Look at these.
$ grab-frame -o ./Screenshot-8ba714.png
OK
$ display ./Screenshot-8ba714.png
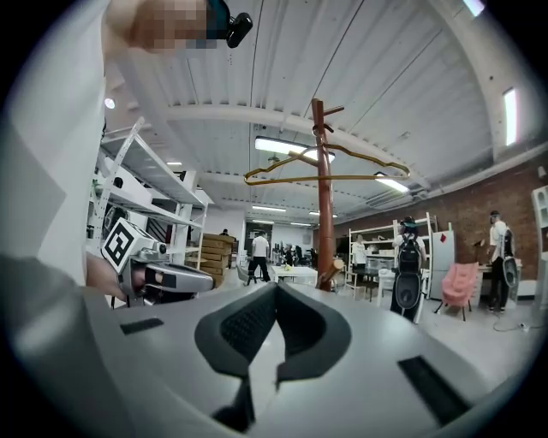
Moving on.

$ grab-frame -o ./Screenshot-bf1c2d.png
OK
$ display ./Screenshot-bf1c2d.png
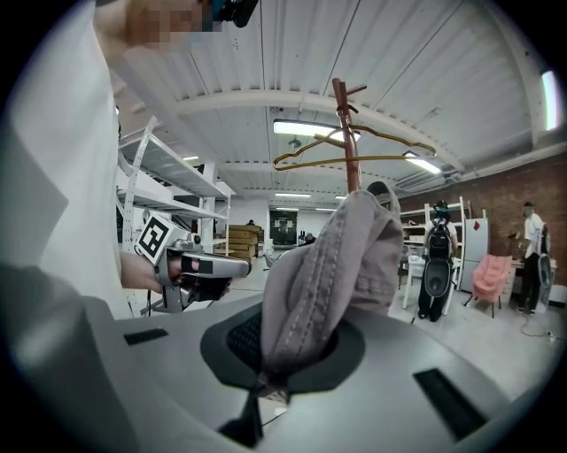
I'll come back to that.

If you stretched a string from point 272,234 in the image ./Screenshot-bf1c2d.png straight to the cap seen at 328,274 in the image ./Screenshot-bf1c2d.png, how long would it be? 508 centimeters
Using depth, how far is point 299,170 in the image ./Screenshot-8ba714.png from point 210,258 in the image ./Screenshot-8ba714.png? 311 centimeters
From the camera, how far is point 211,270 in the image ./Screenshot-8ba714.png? 297 centimeters
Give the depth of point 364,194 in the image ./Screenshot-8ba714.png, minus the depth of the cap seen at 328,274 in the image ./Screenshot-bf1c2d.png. 349 centimeters
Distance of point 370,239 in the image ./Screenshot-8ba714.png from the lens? 385 centimeters
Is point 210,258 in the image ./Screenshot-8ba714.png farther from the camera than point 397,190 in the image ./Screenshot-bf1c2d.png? no
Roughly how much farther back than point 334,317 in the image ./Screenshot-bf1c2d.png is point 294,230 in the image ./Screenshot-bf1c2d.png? 508 centimeters
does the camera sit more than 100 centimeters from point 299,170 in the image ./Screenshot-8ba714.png yes
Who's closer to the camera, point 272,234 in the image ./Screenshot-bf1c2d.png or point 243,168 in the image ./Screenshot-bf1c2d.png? point 243,168 in the image ./Screenshot-bf1c2d.png
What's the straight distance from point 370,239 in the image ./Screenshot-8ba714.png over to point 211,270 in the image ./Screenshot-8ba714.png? 498 centimeters
